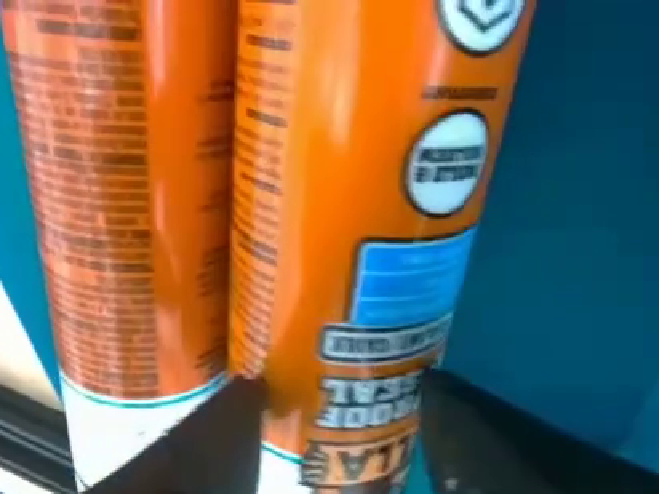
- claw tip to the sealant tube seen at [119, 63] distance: 0.073 metres
